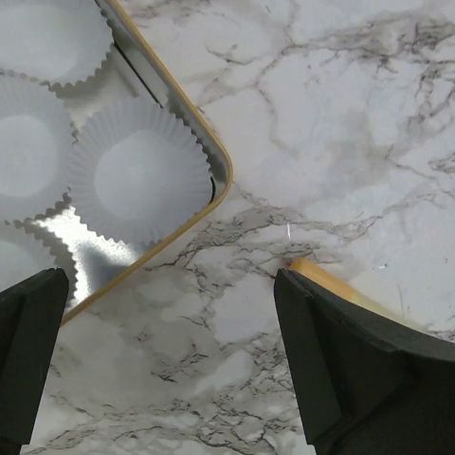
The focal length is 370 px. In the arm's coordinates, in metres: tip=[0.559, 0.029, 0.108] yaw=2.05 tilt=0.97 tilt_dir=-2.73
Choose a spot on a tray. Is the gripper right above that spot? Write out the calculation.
Tray: pixel (133, 71)
Spot straight below the gripper: (162, 274)
Offset right in the image ≈ -0.019 m
Offset up in the image ≈ 0.128 m
Image right, in the arm's axes = (cos(yaw), sin(yaw)) = (cos(2.05), sin(2.05)) = (-0.461, 0.887)
Image up, in the arm's axes = (-sin(yaw), cos(yaw)) = (-0.887, -0.461)
Move = offset right × image right + offset up × image up = -0.019 × (-0.461, 0.887) + 0.128 × (-0.887, -0.461) = (-0.105, -0.076) m
New position = tip + move = (0.559, 0.029) + (-0.105, -0.076) = (0.454, -0.047) m
Length of the move = √((-0.105)² + (-0.076)²) = 0.130 m
Lined up (within 0.02 m)? 0.130 ≥ 0.02, so no
